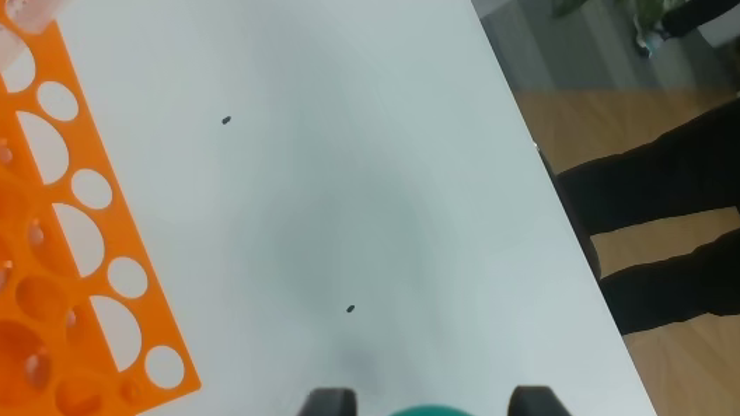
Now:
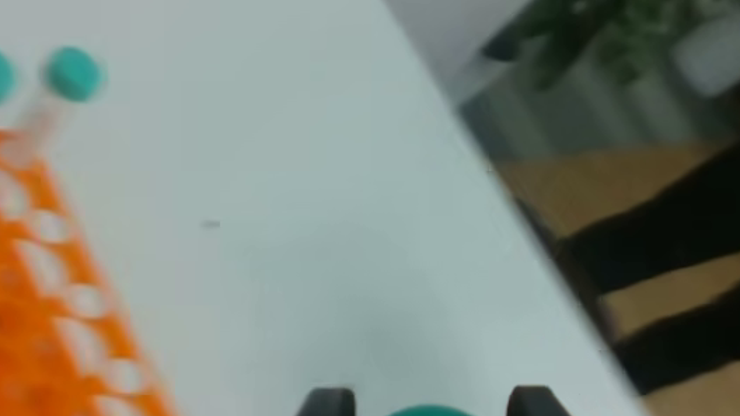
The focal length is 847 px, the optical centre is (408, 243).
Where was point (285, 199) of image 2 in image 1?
[301, 102]
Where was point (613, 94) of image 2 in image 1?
[621, 31]
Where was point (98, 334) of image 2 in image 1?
[99, 228]
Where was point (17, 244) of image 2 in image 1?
[21, 117]
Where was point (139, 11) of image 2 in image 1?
out of view
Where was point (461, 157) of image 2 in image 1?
[484, 80]
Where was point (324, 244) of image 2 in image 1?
[338, 155]
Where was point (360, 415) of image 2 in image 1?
[358, 341]
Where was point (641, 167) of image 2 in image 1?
[638, 110]
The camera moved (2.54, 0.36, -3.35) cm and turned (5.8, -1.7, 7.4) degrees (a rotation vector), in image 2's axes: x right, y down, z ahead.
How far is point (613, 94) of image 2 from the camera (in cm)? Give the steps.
Same point in image 1: (621, 31)
Lens distortion: small
Without the rotation = (621, 31) rotated by (-5.8, 1.7, -7.4) degrees = (620, 92)
Disparity in x = 620 − 613 = 7 px, too small to triangulate
Estimated depth ≈ 347.3 cm
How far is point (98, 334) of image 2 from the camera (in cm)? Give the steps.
Same point in image 1: (99, 228)
Lens distortion: small
Without the rotation = (99, 228) rotated by (-5.8, 1.7, -7.4) degrees = (132, 352)
Disparity in x = 132 − 98 = 34 px
Pixels from centre = 132 − 408 = -276 px
Depth = (focal length × move right − pixels from centre × move ahead) / disparity = (847 × 2.54 − (-276) × (-3.35)) / 34 = (2151.38 − 924.6) / 34 = 1226.78 / 34 = 36.1 cm
